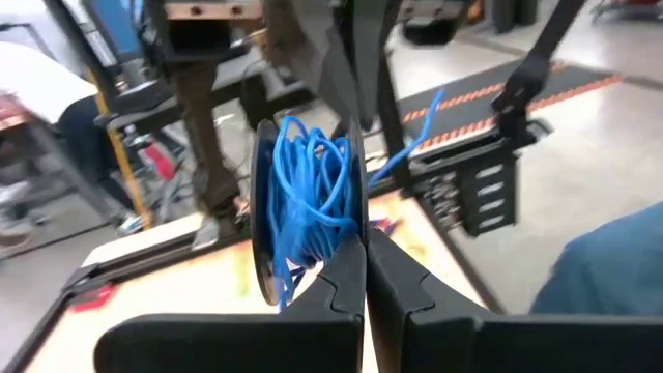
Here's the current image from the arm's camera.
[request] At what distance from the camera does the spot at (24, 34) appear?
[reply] 304.0 centimeters.
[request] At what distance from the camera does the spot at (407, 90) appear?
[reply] 330.5 centimeters.
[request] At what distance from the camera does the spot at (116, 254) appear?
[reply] 78.4 centimeters.
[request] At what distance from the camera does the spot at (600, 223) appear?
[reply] 139.2 centimeters.
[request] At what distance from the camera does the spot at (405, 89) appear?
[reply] 334.2 centimeters.
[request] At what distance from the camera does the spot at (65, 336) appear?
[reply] 61.6 centimeters.
